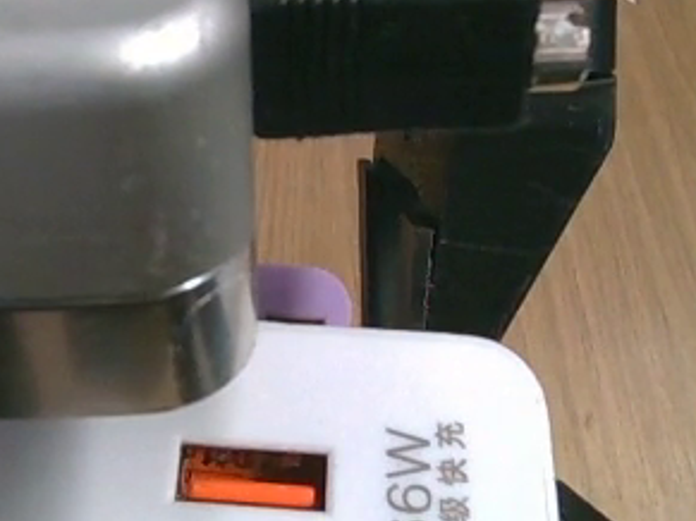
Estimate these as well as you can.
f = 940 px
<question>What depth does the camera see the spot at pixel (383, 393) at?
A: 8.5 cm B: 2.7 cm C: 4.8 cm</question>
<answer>A</answer>
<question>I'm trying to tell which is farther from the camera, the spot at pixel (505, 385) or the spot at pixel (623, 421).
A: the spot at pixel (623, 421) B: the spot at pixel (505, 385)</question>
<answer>A</answer>
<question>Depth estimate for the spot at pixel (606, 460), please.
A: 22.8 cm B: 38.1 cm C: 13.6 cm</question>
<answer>A</answer>
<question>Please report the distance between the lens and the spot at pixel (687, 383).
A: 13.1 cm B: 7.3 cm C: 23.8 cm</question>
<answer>C</answer>
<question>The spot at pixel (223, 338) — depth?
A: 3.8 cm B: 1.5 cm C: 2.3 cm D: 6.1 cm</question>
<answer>D</answer>
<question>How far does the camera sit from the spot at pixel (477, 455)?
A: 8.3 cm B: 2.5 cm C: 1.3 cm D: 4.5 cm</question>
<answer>A</answer>
